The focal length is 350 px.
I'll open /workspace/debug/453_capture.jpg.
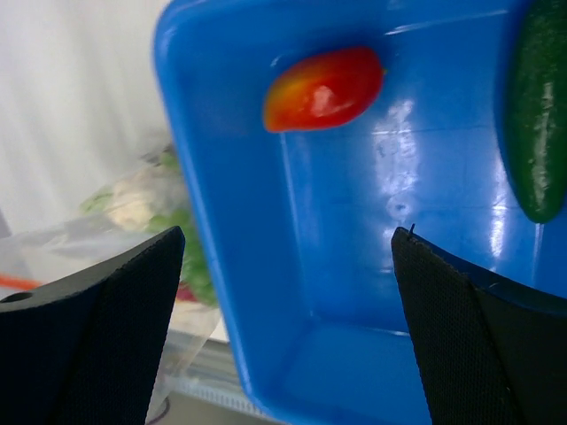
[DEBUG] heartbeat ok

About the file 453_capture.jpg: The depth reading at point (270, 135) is 35cm.
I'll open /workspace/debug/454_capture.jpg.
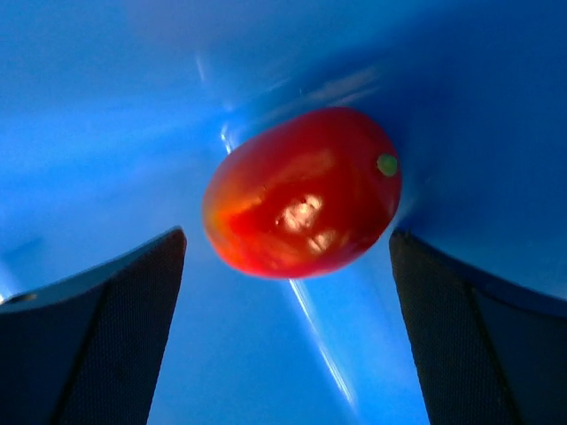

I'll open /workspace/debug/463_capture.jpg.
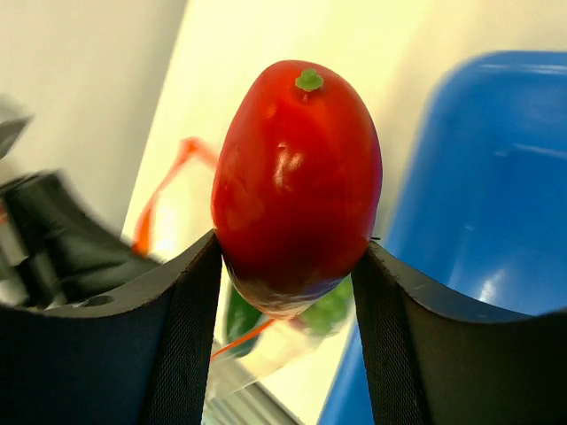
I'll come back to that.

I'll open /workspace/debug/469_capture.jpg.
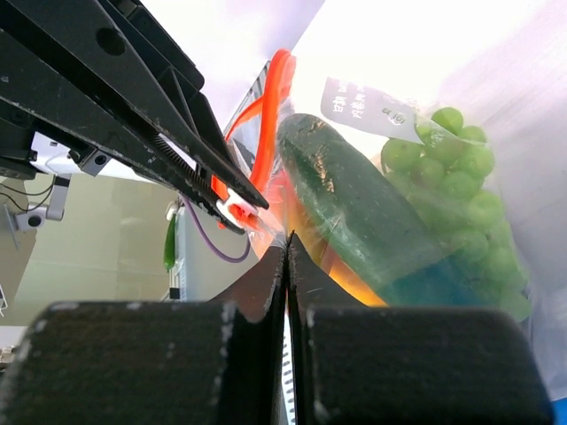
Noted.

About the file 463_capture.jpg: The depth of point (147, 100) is 72cm.
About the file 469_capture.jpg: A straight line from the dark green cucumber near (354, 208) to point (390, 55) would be 30cm long.
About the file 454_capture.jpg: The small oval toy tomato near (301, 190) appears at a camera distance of 12cm.
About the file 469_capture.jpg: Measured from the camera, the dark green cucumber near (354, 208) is 20cm away.
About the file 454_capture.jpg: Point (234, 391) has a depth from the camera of 20cm.
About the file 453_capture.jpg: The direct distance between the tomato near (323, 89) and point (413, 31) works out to 9cm.
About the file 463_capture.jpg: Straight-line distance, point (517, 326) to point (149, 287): 8cm.
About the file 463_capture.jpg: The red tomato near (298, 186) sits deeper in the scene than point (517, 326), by 5cm.
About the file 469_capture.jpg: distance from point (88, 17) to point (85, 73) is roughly 2cm
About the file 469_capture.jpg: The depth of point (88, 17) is 11cm.
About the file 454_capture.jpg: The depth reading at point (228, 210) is 13cm.
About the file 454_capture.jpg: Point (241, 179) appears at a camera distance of 13cm.
